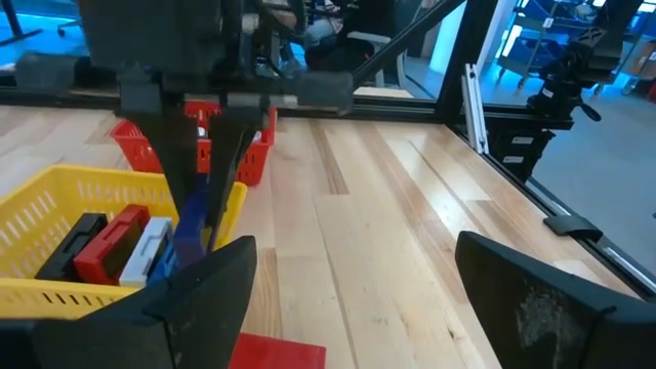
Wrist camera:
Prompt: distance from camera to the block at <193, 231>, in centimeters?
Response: 18.9 cm from the camera.

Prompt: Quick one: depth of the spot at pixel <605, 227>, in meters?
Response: The depth is 1.864 m.

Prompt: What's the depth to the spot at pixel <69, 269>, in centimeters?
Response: About 20.8 cm from the camera.

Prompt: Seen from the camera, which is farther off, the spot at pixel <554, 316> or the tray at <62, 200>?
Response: The tray at <62, 200> lies farther out.

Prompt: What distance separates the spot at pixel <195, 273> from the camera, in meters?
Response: Estimated at 0.076 m.

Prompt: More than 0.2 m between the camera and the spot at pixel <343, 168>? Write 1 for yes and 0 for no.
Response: 1

